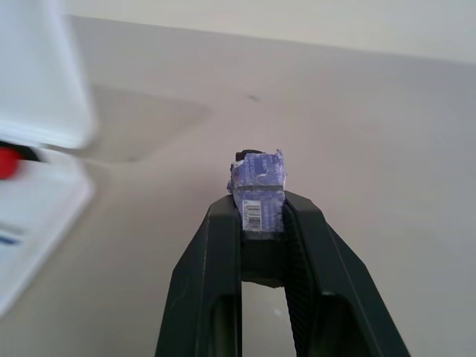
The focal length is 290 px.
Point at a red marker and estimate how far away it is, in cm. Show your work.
Pixel: (10, 158)
Edges: (10, 148), (10, 177)
Span in pixels = 177 - 148 = 29 px
Real span ≈ 1.6 cm
Depth = focal length * real span / span in pixels = 290 * 1.6 / 29 = 16.0 cm
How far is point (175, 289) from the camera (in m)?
0.061
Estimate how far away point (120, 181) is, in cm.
16.8
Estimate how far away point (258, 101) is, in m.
0.224
